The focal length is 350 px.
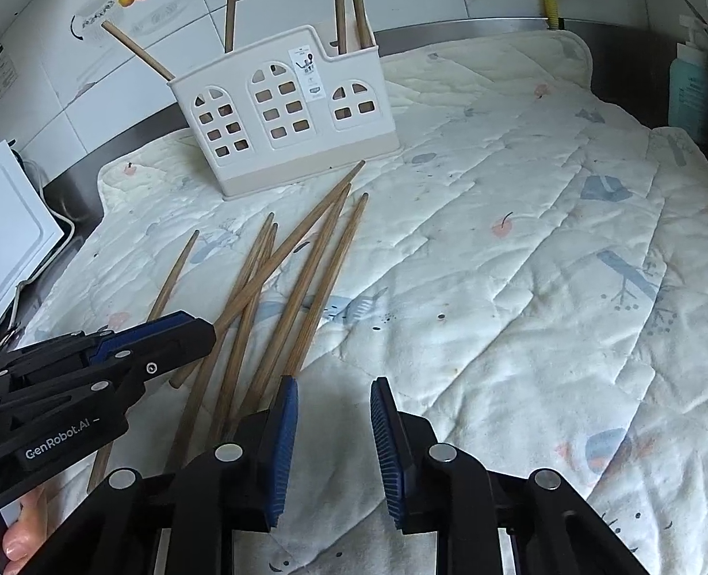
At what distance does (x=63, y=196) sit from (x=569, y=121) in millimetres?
846

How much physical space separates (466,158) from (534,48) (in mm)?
252

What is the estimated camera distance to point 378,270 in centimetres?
20.3

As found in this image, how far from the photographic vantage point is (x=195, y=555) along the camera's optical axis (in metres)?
0.044

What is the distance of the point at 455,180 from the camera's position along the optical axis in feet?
0.845

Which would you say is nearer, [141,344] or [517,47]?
[141,344]

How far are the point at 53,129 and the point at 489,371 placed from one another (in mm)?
759

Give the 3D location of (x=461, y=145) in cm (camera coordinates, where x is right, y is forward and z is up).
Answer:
(10.2, 30.3, 13.3)

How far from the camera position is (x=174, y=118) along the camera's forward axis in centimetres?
43.2

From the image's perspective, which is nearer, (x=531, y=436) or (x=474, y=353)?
(x=531, y=436)

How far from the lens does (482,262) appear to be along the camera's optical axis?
0.185 meters

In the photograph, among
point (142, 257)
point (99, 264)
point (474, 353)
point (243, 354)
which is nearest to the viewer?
point (474, 353)

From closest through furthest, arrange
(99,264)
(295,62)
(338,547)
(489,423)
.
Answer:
(338,547), (489,423), (295,62), (99,264)

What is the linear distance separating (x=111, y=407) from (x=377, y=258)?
16.3cm

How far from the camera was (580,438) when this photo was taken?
0.105 metres

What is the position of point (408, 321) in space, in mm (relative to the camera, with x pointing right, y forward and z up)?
(26, 170, -16)

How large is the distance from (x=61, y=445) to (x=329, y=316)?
142mm

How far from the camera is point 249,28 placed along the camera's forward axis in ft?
1.211

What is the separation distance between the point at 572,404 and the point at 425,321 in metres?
0.079

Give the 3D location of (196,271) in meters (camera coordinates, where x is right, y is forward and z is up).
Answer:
(-0.123, 0.259, 0.014)

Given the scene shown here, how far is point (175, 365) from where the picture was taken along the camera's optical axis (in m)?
0.142

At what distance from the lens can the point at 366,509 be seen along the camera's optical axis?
11.0 cm

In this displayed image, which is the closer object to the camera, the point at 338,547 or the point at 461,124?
the point at 338,547
